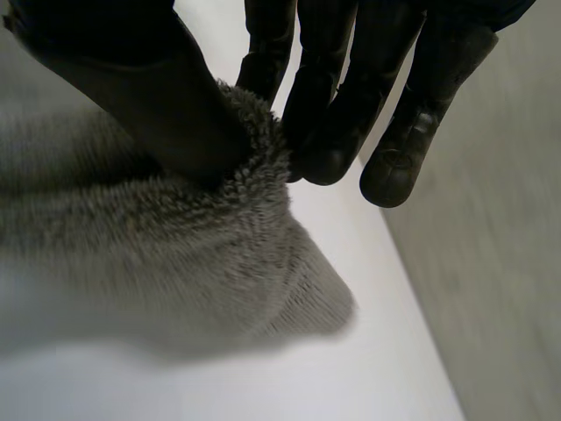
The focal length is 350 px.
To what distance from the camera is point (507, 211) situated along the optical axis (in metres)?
0.571

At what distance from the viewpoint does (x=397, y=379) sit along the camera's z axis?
0.505m

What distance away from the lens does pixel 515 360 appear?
549mm

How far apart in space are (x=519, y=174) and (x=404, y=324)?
314 mm

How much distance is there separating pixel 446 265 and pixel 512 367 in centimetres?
18.4

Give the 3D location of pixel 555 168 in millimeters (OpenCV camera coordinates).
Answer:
(438, -61, 539)

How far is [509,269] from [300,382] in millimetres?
407

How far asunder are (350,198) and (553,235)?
1.046ft

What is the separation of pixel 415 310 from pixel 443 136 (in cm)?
32.5

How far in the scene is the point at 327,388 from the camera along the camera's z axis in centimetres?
41.5

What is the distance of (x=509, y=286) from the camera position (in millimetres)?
561

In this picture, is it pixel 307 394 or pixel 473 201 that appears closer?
pixel 307 394

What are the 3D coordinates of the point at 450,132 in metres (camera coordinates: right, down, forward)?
(0.321, -0.140, 0.635)

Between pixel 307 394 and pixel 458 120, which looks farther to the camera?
pixel 458 120

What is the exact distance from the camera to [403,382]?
1.676 feet

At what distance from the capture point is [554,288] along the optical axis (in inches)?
20.76

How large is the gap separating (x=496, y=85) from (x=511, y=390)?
0.509 meters

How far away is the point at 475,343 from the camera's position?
584 millimetres

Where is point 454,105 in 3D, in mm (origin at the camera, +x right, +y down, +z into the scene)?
(328, -189, 635)

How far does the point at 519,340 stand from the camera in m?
0.547

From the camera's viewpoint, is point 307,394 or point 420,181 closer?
point 307,394
